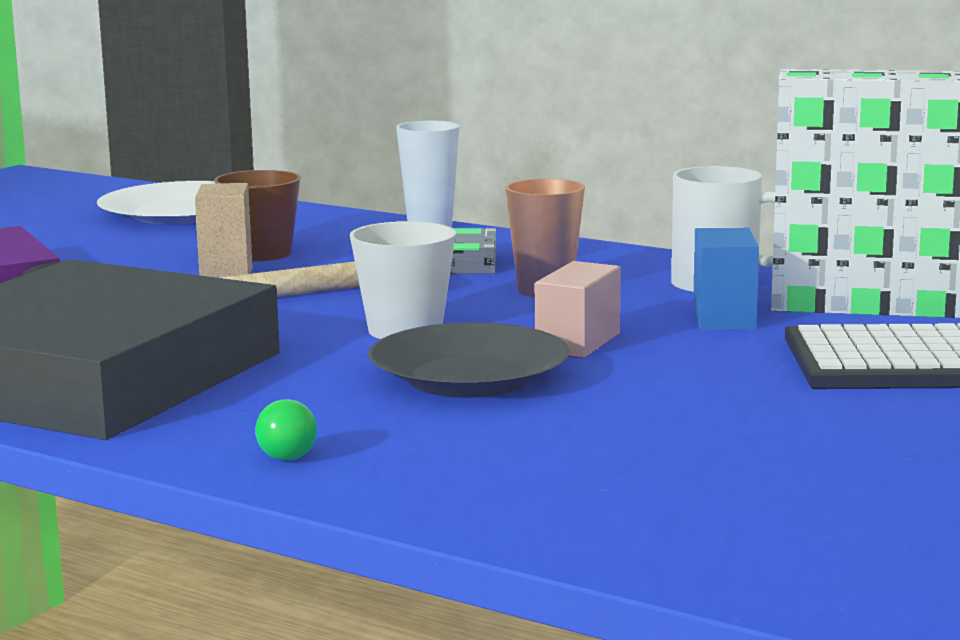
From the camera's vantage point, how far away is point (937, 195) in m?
1.501

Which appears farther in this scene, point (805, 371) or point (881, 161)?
point (881, 161)

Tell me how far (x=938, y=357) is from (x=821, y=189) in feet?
0.717

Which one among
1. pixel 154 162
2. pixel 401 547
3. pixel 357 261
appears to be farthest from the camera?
pixel 154 162

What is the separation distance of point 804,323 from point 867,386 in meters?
0.183

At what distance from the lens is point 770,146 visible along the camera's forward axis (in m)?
3.989

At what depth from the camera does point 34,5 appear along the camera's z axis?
3.980m

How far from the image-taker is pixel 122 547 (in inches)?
103.53

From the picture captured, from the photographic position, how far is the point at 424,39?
12.987ft

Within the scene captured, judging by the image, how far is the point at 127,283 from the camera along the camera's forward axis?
1446 mm

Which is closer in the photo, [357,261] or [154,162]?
[357,261]

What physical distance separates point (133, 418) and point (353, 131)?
2.792m

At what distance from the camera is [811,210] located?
5.001 feet

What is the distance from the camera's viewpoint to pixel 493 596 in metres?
1.043

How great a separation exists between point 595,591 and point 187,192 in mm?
1151

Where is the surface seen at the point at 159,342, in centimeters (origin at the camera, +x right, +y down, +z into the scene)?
(-24.0, 1.7, 130.0)

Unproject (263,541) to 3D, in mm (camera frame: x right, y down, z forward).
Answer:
(-142, 145, 1134)
